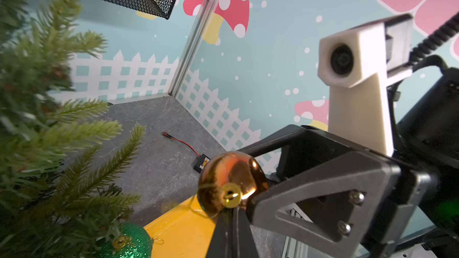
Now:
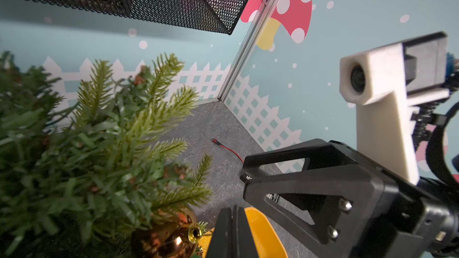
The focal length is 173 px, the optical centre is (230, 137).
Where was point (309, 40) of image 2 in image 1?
[250, 36]
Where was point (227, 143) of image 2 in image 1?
[179, 136]
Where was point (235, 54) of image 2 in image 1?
[182, 47]
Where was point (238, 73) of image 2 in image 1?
[187, 67]
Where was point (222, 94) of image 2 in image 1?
[172, 89]
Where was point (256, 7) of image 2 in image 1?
[199, 1]
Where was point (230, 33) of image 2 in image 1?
[167, 17]
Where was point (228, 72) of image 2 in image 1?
[177, 66]
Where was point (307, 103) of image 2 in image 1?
[253, 93]
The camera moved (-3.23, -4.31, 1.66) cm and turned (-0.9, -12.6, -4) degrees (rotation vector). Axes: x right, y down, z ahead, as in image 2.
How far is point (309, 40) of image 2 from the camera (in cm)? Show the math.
Match in image 1: (250, 36)
Lens distortion: small, but non-square pixels can throw off triangulation
Depth by eye ≈ 56.2 cm
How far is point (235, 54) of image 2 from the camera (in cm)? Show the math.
Match in image 1: (182, 47)
Lens distortion: small, but non-square pixels can throw off triangulation
Depth by eye ≈ 70.3 cm
